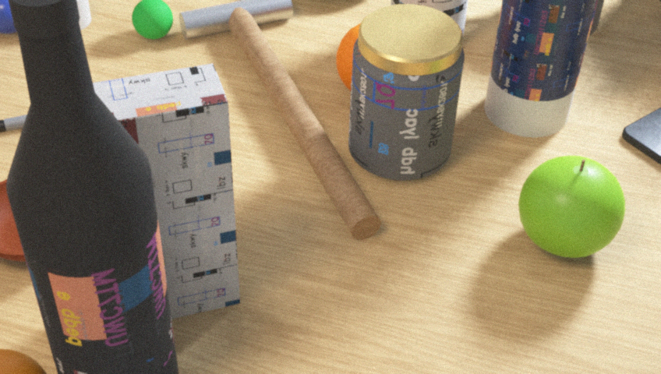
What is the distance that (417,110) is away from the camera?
0.73m

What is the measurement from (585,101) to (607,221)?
0.22 metres

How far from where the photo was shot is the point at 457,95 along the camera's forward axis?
0.76 m

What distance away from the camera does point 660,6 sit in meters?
1.00

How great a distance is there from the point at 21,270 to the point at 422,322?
0.30 metres

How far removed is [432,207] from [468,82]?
17.8 cm

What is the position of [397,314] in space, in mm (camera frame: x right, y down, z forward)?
(48, 92, 685)

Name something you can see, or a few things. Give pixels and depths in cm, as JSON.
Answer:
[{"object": "bottle", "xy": [86, 210], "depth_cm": 48.2}, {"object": "jar", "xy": [404, 91], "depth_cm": 72.1}]

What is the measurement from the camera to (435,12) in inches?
29.77

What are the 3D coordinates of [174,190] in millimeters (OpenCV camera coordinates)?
(-98, 2, 596)

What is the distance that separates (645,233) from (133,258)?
42.7 centimetres

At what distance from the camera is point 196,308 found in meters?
0.68

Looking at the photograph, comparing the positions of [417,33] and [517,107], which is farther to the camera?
[517,107]

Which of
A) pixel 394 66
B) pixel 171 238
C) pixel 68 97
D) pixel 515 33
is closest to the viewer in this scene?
pixel 68 97

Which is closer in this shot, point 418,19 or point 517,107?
point 418,19

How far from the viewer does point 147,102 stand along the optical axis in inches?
22.07

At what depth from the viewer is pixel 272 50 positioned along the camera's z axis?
888 mm

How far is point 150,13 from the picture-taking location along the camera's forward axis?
0.91 m
